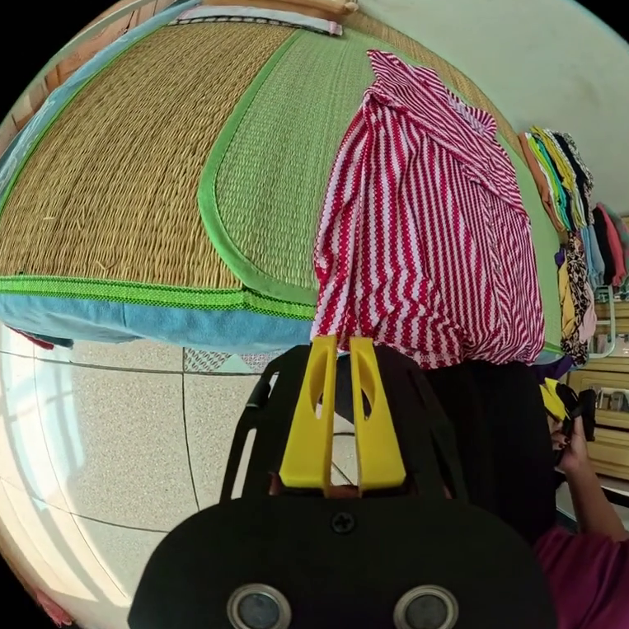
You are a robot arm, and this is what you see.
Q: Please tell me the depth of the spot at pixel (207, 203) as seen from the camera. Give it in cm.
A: 16.5 centimetres
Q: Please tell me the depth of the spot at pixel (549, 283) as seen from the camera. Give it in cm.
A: 46.0 centimetres
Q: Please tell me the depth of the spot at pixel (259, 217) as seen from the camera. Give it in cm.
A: 17.6 centimetres
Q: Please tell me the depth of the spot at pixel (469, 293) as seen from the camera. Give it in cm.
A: 26.4 centimetres
